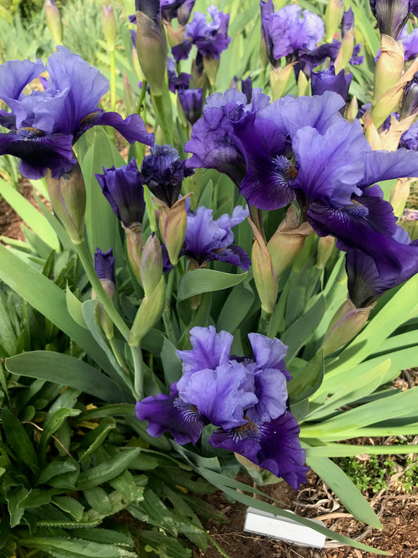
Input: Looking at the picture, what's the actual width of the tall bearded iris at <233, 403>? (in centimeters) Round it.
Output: Roughly 10 cm.
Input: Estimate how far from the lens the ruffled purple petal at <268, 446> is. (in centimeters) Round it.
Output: 41 cm or so.
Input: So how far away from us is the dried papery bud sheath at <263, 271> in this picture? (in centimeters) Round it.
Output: 41 cm, roughly.
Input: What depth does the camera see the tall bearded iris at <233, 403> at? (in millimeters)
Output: Roughly 385 mm.
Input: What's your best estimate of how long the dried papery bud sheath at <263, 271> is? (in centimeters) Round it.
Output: 6 cm end to end.
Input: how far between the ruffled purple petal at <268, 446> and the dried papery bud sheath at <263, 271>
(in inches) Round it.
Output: Close to 4 in.
